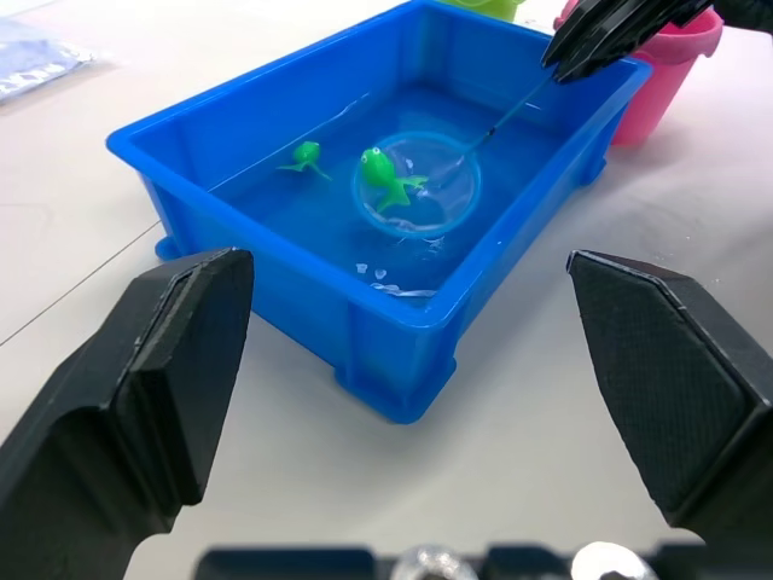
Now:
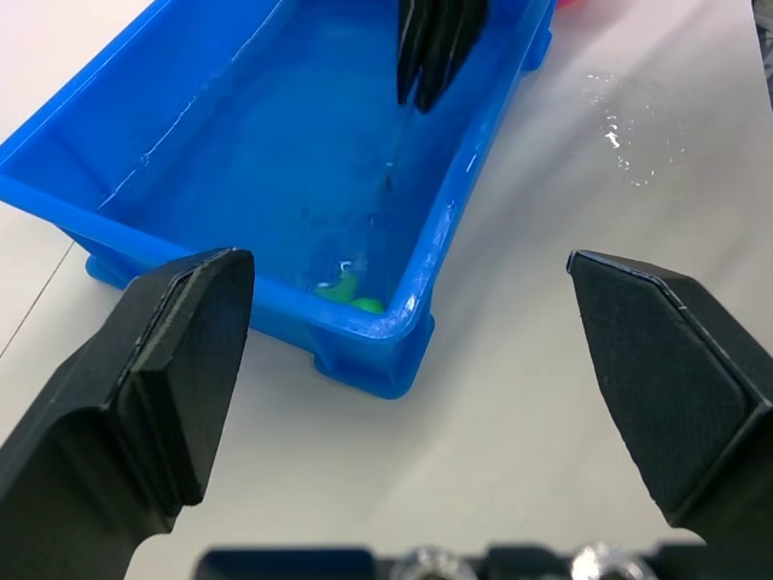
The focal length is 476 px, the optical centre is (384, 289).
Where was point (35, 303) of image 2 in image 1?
[102, 263]
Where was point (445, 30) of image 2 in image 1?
moved
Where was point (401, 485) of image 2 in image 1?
[390, 511]
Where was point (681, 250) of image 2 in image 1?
hidden
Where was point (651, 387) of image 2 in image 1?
on the gripper
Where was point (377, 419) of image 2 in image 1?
[381, 444]
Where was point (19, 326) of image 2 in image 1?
[82, 278]
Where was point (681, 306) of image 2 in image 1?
on the gripper
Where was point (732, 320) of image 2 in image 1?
on the gripper
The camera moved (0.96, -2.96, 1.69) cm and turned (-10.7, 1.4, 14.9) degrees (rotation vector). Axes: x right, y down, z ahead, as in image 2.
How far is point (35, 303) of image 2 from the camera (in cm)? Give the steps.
Same point in image 1: (102, 263)
Lens distortion: small
Without the rotation = (102, 263) rotated by (10.7, -1.4, -14.9) degrees = (73, 250)
Shift in y = 250 - 303 = -53 px
Pixels from centre = 250 - 289 = -39 px
Depth = (focal length · move down - pixels from centre · move ahead) / shift = (476 · (-2.96) - (-39) · 1.69) / (-53) = (-1408.96 - (-65.91)) / (-53) = -1343.05 / (-53) = 25.3 cm
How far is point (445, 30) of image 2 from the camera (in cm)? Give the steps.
Same point in image 1: it moved, so can't triangulate
Depth ≈ 22.4 cm
